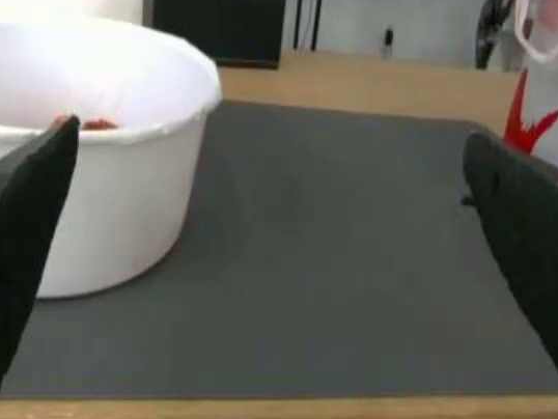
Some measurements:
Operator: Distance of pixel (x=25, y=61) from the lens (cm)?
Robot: 42.0
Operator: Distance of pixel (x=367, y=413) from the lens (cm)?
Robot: 30.1
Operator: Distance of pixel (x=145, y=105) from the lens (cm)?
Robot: 43.6
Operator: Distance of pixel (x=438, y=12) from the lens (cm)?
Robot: 336.7
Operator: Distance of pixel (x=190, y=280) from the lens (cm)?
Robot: 35.3
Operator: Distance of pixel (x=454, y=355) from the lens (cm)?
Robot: 34.7
